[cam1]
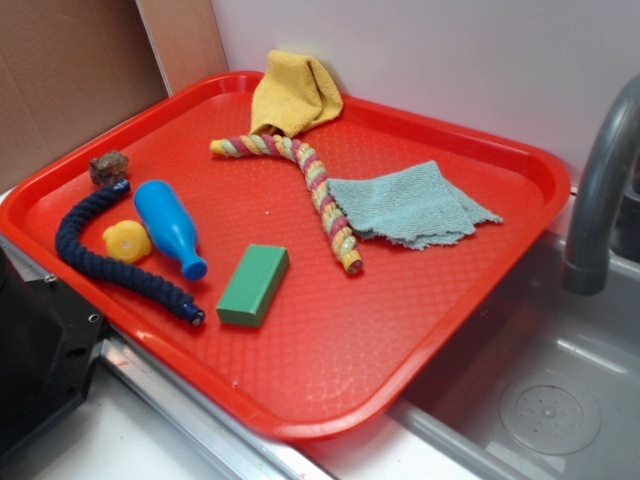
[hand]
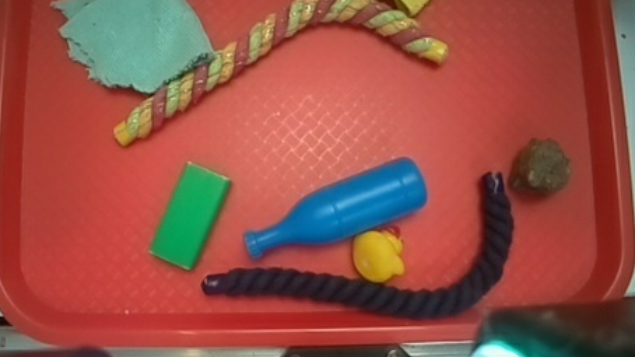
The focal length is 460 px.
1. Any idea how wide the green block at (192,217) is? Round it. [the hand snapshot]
0.03 metres
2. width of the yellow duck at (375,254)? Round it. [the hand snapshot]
0.03 metres
